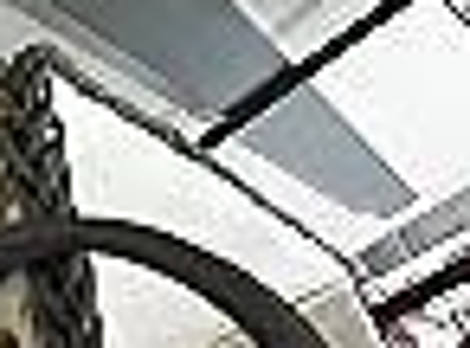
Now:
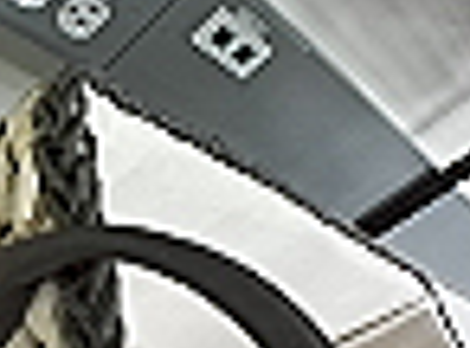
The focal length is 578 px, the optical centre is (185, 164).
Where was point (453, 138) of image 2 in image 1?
[306, 37]
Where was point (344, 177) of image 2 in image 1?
[213, 69]
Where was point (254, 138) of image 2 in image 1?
[126, 25]
